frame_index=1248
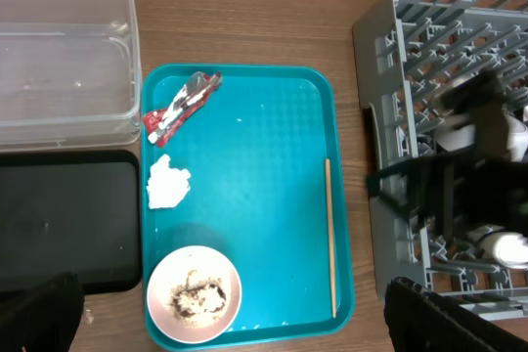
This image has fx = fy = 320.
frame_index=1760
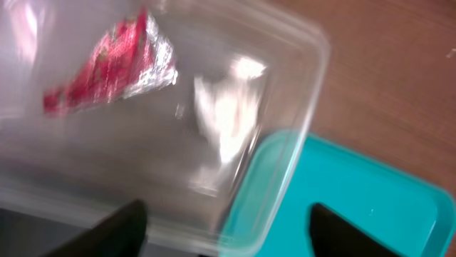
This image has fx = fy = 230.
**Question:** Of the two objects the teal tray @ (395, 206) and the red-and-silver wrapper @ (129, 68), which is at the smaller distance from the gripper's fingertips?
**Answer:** the red-and-silver wrapper

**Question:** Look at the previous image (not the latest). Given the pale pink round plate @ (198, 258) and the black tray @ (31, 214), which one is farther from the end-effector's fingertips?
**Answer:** the black tray

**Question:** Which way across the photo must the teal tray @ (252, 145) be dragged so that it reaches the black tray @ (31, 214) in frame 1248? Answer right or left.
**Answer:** left

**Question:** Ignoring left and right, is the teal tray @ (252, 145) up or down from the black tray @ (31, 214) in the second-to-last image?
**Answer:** up

